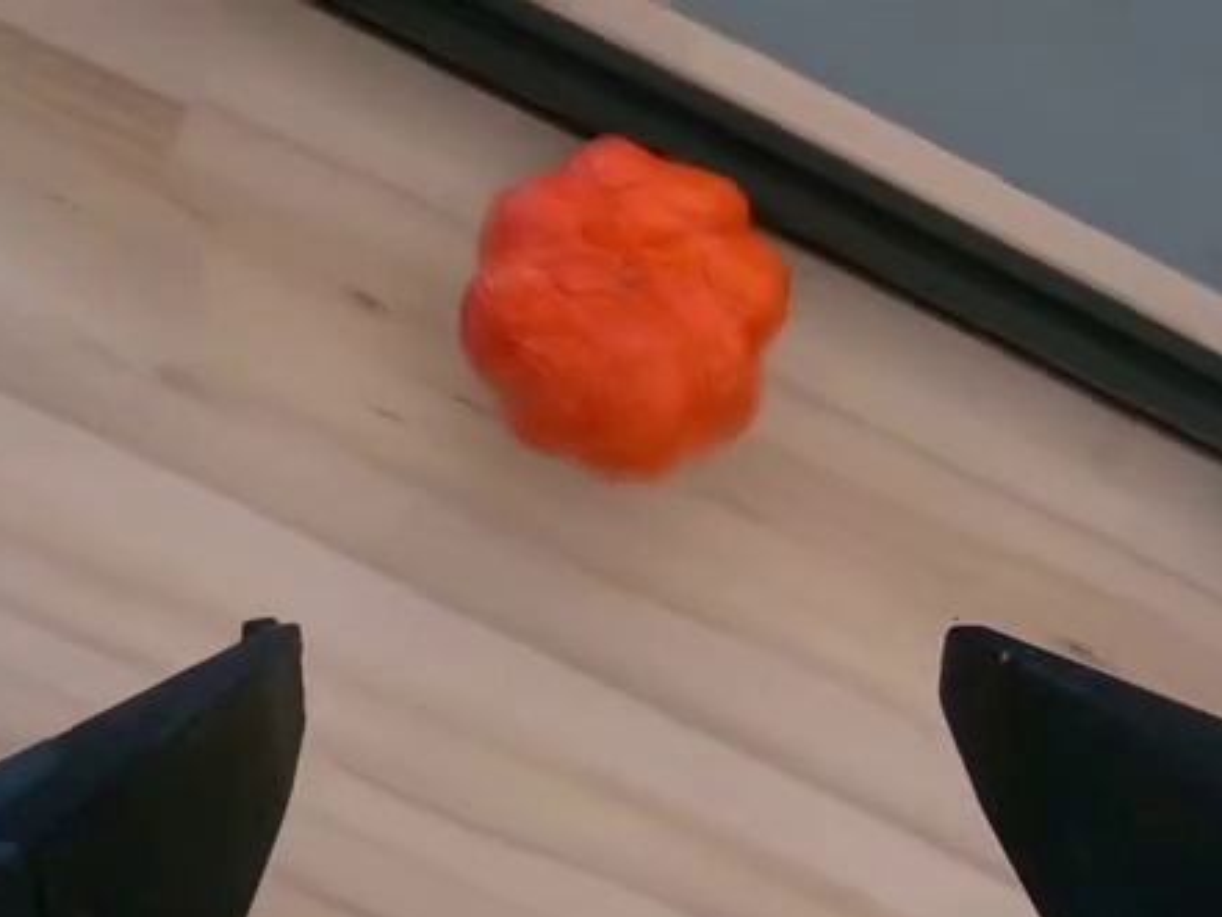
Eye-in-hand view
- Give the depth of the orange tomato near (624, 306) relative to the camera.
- ~194 mm
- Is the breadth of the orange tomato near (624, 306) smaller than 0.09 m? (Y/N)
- Y
